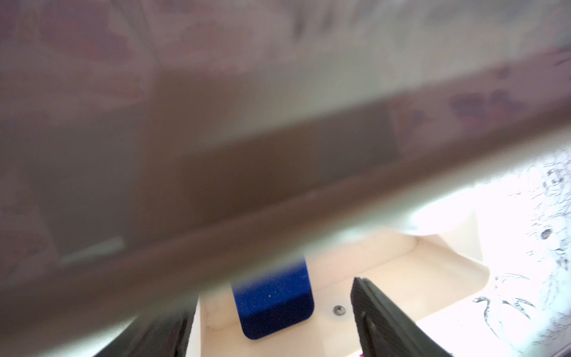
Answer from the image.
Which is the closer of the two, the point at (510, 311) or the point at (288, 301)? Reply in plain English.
the point at (288, 301)
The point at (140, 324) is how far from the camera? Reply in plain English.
The camera is 0.064 m from the point at (140, 324).
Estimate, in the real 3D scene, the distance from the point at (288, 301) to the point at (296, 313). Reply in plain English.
Looks like 0.011 m.
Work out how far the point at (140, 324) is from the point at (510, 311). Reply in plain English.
Around 0.511 m, point to point.
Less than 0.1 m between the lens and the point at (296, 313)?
no
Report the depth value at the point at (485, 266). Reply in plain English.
Its depth is about 0.141 m.
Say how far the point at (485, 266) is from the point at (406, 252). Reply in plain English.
That's roughly 0.049 m.
